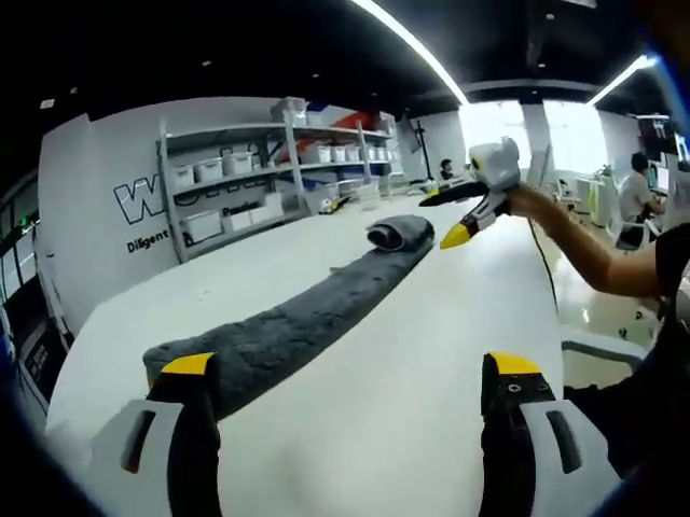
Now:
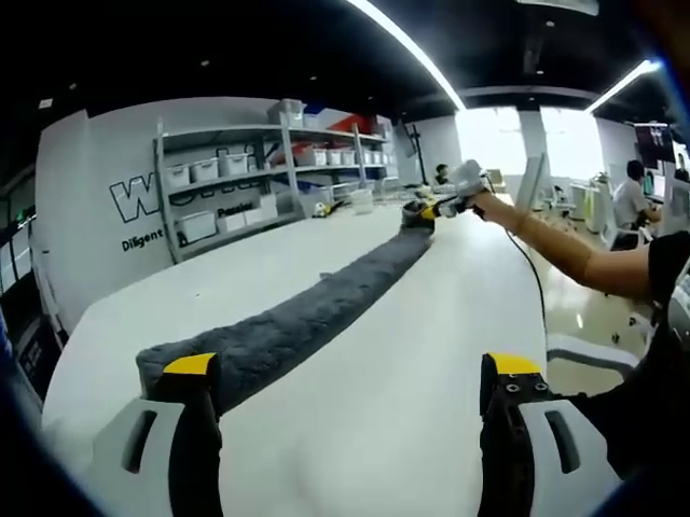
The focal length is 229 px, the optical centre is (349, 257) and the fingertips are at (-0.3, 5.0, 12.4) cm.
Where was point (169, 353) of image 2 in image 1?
[177, 351]
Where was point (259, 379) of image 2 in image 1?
[271, 376]
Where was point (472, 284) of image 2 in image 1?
[483, 279]
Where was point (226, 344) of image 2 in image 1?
[239, 339]
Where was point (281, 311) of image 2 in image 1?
[294, 306]
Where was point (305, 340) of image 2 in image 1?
[319, 334]
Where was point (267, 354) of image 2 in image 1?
[281, 349]
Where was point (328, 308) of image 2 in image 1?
[342, 301]
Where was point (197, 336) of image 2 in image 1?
[207, 333]
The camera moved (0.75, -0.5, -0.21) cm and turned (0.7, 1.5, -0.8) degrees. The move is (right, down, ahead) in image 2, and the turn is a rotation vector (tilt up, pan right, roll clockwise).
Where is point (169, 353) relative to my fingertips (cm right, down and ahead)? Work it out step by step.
In image 1: (177, 351)
Lens distortion: too large to triangulate
Estimated depth ~ 15.7 cm
Right of the camera ~ -17.6 cm
Down from the camera ~ 9.4 cm
Offset = (right, down, depth) - fingertips = (-17.6, 9.4, 15.7) - (-0.3, 5.0, 12.4) = (-17.3, 4.4, 3.3) cm
If I closed now, would that point be between the fingertips? no
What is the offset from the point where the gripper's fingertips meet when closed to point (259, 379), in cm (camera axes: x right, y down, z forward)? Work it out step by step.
In image 1: (271, 376)
Lens distortion: too large to triangulate
Estimated depth ~ 17.9 cm
Right of the camera ~ -8.3 cm
Down from the camera ~ 11.3 cm
Offset = (right, down, depth) - fingertips = (-8.3, 11.3, 17.9) - (-0.3, 5.0, 12.4) = (-8.0, 6.3, 5.5) cm
If I closed now, would that point be between the fingertips? no
